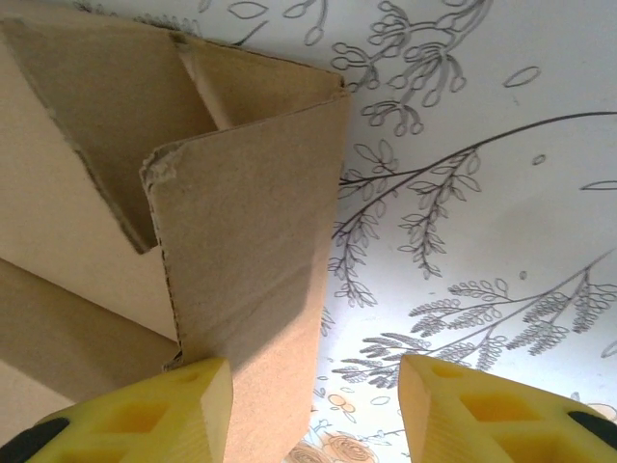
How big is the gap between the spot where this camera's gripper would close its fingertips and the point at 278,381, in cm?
4.4

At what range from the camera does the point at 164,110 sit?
4.44 inches

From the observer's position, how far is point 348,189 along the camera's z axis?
0.375ft

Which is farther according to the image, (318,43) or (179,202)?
(318,43)

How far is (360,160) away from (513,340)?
75mm

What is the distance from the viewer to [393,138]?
0.328 ft

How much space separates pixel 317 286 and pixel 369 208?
0.032 m

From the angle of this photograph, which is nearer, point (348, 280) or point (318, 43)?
point (318, 43)

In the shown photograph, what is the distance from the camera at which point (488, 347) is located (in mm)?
123

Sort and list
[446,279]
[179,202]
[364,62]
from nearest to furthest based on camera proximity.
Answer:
[179,202], [364,62], [446,279]

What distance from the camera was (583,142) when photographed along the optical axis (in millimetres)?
83

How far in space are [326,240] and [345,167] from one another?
0.023 metres

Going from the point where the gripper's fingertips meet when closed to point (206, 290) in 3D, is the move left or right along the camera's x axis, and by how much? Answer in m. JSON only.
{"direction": "left", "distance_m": 0.024}

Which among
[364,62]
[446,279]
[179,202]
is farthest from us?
[446,279]

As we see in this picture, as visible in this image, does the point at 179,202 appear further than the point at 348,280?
No

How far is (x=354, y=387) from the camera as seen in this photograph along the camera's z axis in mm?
165

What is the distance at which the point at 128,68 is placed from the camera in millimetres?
106

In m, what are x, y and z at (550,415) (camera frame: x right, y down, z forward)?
(0.040, 0.031, 0.063)

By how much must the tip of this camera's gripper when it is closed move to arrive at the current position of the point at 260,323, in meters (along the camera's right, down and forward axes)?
(-0.016, -0.009, 0.014)

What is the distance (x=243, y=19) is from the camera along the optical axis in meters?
0.100

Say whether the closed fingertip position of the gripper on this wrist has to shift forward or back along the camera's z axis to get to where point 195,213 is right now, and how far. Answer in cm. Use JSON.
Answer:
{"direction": "back", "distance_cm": 2.1}

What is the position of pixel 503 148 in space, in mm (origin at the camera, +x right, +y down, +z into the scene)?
(46, -20, 90)

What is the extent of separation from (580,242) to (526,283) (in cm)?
1.8

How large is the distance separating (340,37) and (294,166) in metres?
0.034

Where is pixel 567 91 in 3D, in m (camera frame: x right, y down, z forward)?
(0.054, -0.030, 0.079)

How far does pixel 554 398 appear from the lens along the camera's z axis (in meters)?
0.068
